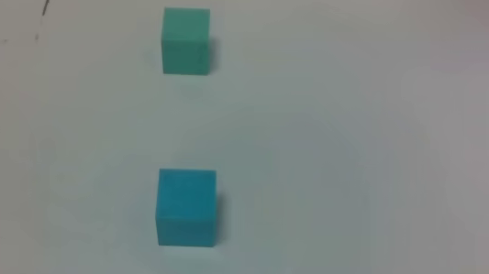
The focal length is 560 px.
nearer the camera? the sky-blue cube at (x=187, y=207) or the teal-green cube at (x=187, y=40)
sky-blue cube
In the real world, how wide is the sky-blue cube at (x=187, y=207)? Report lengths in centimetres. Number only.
4.1
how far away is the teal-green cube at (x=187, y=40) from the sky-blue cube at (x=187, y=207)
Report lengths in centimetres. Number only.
17.1
